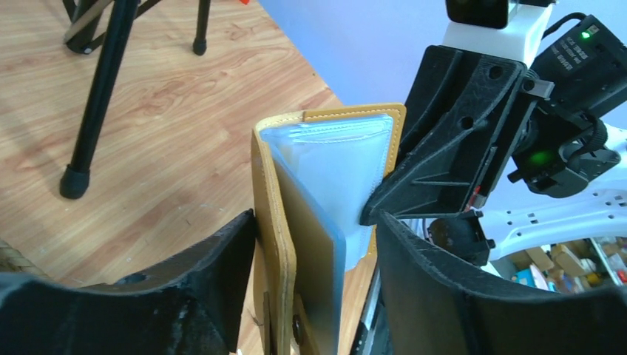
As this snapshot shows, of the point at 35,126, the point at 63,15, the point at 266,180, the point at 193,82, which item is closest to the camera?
the point at 266,180

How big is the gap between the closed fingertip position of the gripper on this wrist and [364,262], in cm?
36.1

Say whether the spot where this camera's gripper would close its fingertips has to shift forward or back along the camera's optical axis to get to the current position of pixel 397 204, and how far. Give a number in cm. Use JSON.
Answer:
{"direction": "forward", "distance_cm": 3.6}

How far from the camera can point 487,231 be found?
1.467ft

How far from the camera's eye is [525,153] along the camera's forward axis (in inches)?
11.17

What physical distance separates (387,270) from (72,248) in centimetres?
24.6

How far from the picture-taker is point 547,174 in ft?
0.92

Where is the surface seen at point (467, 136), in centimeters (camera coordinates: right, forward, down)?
(9.2, 19.9, -2.7)

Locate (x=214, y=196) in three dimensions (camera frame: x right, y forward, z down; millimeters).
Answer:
(-116, 355, 18)

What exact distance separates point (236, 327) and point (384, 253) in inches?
2.38

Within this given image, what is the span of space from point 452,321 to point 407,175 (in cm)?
12.0

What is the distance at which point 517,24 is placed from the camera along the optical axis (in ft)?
0.62

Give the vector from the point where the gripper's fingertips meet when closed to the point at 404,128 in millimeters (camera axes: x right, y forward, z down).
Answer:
(55, 52, -50)

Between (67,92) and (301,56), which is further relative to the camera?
(301,56)

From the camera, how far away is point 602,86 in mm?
220

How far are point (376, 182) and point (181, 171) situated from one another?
0.799ft

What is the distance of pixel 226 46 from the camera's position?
0.51m

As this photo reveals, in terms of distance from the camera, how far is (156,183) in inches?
12.34

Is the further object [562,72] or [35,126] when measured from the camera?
[35,126]

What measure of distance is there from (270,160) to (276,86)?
0.47m

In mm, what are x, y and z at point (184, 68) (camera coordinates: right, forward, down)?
(-177, 417, -147)

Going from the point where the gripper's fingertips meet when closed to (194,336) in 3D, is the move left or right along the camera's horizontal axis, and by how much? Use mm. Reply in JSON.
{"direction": "left", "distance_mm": 27}

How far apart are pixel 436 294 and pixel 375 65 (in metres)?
0.68

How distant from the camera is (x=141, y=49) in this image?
382mm

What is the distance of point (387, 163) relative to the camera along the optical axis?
6.87 inches

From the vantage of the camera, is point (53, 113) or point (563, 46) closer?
point (563, 46)

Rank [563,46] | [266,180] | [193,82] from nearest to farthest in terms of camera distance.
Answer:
[266,180] < [563,46] < [193,82]
